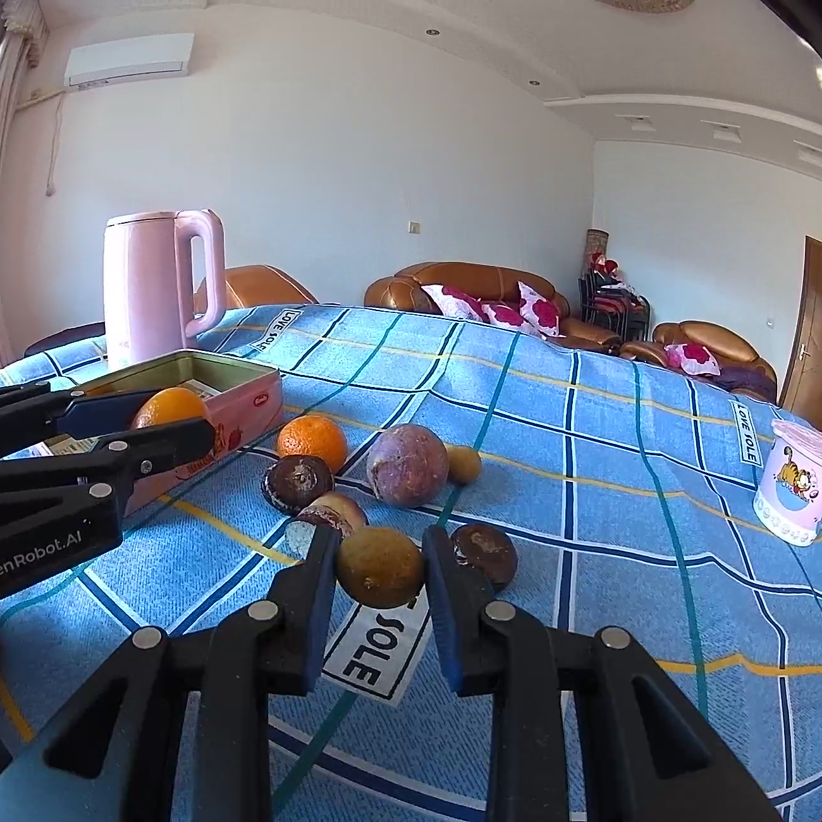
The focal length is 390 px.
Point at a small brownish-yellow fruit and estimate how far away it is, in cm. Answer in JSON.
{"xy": [465, 460], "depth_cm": 25.2}
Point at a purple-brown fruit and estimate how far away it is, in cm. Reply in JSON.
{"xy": [408, 460], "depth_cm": 21.2}
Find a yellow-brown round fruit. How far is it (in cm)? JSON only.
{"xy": [380, 566], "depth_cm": 10.0}
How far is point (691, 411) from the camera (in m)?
0.327
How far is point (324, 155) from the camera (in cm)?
206.7
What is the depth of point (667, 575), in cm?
16.8
